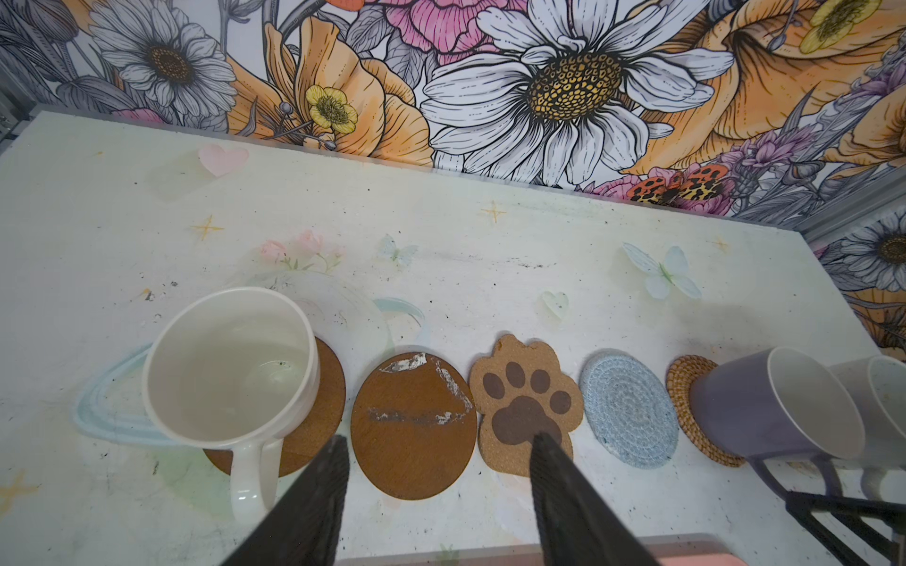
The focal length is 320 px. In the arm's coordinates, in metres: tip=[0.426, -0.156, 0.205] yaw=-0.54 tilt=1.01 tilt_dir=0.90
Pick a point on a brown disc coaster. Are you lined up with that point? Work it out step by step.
Brown disc coaster: pixel (318, 417)
Spot straight below the gripper: (394, 464)
Offset right in the image ≈ -0.063 m
Offset up in the image ≈ 0.031 m
Image right, in the arm's axes = (cos(yaw), sin(yaw)) = (cos(-0.54), sin(-0.54)) = (0.858, -0.514)
Image up, in the arm's axes = (-sin(yaw), cos(yaw)) = (0.514, 0.858)
Move = offset right * image right + offset up * image up = -0.063 * (0.858, -0.514) + 0.031 * (0.514, 0.858) = (-0.038, 0.059) m
Goal = tip + move = (0.426, -0.156) + (-0.038, 0.059) = (0.388, -0.097) m
Distance to move = sqrt((-0.038)^2 + 0.059^2) = 0.070 m
Lined up (within 0.02 m)? 0.070 >= 0.02, so no
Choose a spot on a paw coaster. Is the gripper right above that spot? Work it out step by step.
Paw coaster: pixel (527, 402)
Spot straight below the gripper: (394, 464)
Offset right in the image ≈ 0.124 m
Offset up in the image ≈ 0.048 m
Image right, in the arm's axes = (cos(yaw), sin(yaw)) = (cos(-0.54), sin(-0.54)) = (0.858, -0.514)
Image up, in the arm's axes = (-sin(yaw), cos(yaw)) = (0.514, 0.858)
Move = offset right * image right + offset up * image up = 0.124 * (0.858, -0.514) + 0.048 * (0.514, 0.858) = (0.131, -0.023) m
Goal = tip + move = (0.426, -0.156) + (0.131, -0.023) = (0.557, -0.179) m
Distance to move = sqrt(0.131^2 + (-0.023)^2) = 0.133 m
Lined up (within 0.02 m)? 0.133 >= 0.02, so no
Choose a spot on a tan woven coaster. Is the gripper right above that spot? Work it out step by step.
Tan woven coaster: pixel (686, 386)
Spot straight below the gripper: (394, 464)
Offset right in the image ≈ 0.320 m
Offset up in the image ≈ 0.072 m
Image right, in the arm's axes = (cos(yaw), sin(yaw)) = (cos(-0.54), sin(-0.54)) = (0.858, -0.514)
Image up, in the arm's axes = (-sin(yaw), cos(yaw)) = (0.514, 0.858)
Move = offset right * image right + offset up * image up = 0.320 * (0.858, -0.514) + 0.072 * (0.514, 0.858) = (0.312, -0.103) m
Goal = tip + move = (0.426, -0.156) + (0.312, -0.103) = (0.738, -0.259) m
Distance to move = sqrt(0.312^2 + (-0.103)^2) = 0.329 m
Lined up (within 0.02 m)? 0.329 >= 0.02, so no
